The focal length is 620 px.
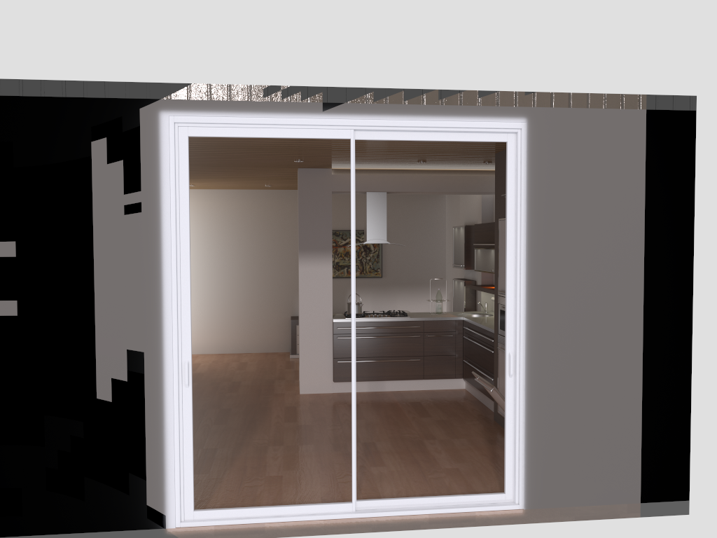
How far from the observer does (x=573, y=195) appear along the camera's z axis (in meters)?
4.16

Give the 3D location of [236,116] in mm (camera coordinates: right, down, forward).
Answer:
(-765, -954, 3890)

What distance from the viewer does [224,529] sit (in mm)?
3984

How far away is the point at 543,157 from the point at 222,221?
6961mm

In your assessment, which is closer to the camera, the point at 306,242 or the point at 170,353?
the point at 170,353

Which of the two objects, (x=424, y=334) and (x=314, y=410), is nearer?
(x=314, y=410)

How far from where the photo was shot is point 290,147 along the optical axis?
5.78 m

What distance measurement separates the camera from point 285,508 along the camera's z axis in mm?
4053

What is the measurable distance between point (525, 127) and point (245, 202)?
677cm

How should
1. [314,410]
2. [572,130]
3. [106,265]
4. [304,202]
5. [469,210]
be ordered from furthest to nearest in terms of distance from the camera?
[469,210]
[304,202]
[314,410]
[572,130]
[106,265]

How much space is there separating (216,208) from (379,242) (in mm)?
3716

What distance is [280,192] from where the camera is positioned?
10256 millimetres

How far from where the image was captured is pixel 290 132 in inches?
156

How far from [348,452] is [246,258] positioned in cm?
547

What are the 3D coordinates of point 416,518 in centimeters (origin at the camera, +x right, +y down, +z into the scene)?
(39, 166, 412)

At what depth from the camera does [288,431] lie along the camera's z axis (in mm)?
5990

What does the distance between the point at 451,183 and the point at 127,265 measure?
15.2ft

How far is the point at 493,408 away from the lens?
21.8ft

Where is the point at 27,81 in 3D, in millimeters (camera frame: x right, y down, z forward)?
(-1995, -1130, 3745)

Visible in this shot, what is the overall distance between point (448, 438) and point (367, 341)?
1.99m

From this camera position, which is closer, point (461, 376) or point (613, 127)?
point (613, 127)

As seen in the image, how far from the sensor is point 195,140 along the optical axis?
211 inches

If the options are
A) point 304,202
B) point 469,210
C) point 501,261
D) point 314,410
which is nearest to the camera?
point 501,261
